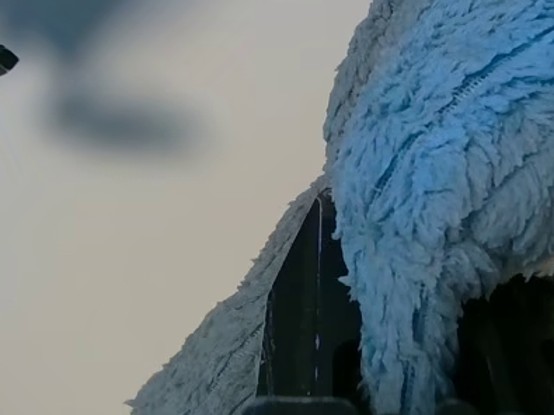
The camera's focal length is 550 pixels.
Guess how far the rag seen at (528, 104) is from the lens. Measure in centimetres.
That's 6.8 centimetres.
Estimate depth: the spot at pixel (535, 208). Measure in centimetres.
It's roughly 6.7 centimetres from the lens.
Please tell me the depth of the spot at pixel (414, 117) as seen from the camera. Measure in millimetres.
The camera is 74 millimetres from the spot at pixel (414, 117).
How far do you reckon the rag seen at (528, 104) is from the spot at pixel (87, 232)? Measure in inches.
Roughly 6.1 inches in a straight line.
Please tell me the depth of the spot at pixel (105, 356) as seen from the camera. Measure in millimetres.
The depth is 165 millimetres.
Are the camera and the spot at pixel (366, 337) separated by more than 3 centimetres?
yes
